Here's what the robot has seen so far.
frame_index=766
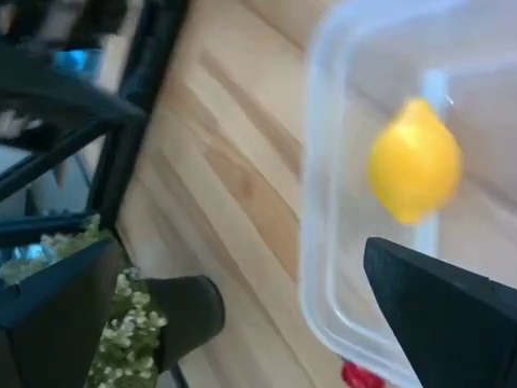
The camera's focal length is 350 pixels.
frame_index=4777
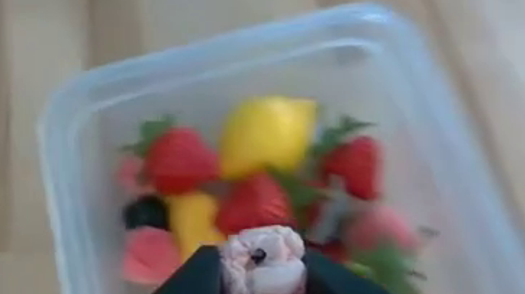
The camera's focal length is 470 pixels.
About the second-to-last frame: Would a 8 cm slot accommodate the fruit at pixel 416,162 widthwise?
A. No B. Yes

B.

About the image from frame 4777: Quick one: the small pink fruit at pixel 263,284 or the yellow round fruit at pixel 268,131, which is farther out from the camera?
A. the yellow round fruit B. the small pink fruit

A.

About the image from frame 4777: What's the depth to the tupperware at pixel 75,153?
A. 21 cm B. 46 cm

A.

